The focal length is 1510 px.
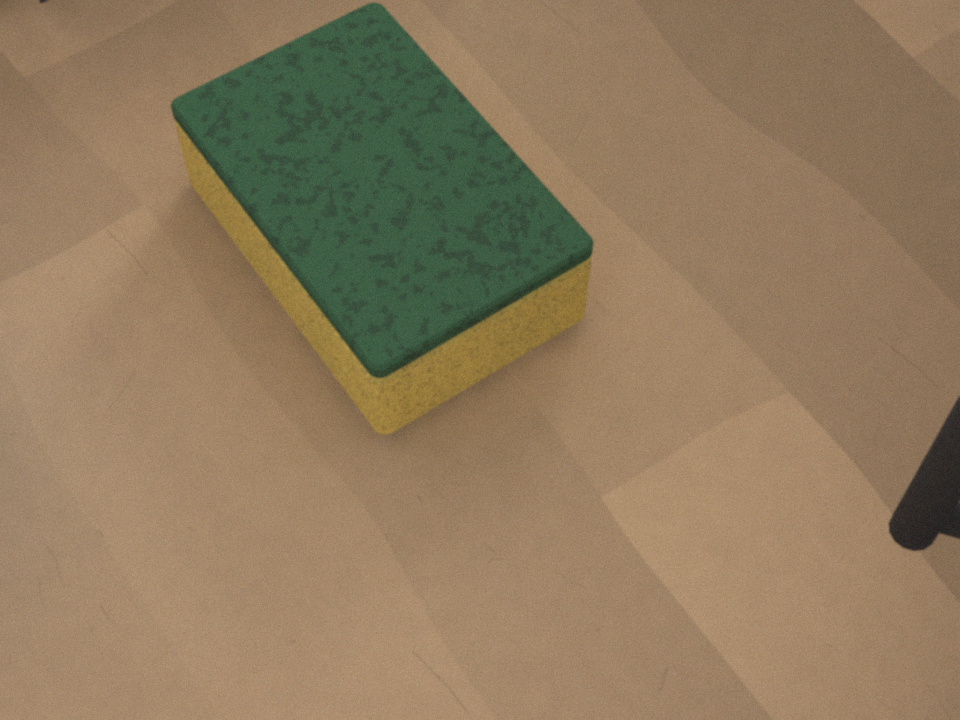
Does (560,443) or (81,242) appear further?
(81,242)

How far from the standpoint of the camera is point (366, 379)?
0.397 metres

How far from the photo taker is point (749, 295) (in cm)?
44.4

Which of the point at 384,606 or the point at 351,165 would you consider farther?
the point at 351,165

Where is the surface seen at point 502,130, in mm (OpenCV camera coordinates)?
(7, -73, 476)

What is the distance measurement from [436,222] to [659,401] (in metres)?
0.081

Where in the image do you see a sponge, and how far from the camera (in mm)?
(384, 214), 412 mm

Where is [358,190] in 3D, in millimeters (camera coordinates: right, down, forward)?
(-34, -47, 416)

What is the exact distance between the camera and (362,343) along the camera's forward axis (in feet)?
1.280

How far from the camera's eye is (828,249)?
45.3 cm

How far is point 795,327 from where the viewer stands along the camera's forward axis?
1.439ft

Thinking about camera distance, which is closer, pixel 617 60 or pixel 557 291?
pixel 557 291

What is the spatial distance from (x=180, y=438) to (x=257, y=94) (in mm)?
101

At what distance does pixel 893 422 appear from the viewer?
0.422m

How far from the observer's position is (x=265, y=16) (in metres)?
0.501

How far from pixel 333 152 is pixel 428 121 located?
0.095ft

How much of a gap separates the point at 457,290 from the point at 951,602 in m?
0.153

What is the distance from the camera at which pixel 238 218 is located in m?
0.430
